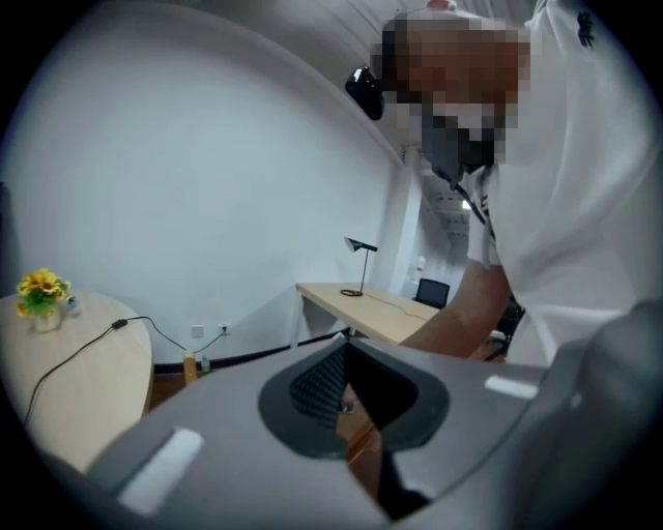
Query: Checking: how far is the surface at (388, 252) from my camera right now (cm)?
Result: Roughly 203.6 cm from the viewpoint.
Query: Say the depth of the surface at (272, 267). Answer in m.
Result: Close to 1.125 m.
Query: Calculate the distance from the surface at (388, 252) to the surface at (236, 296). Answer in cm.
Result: roughly 180.3 cm
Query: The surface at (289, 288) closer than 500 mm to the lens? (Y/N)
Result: N
